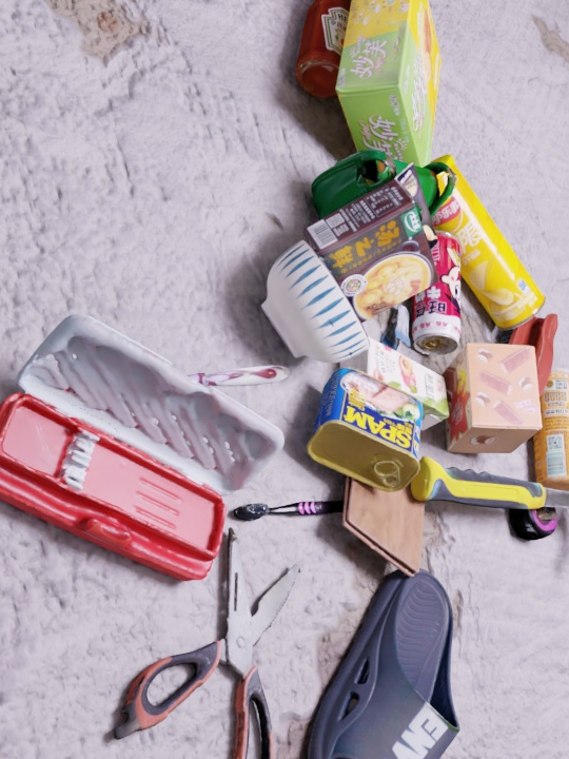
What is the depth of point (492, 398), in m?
1.000
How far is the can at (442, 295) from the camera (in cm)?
107.6
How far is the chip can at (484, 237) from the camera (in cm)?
114.6
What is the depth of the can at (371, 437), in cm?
90.4
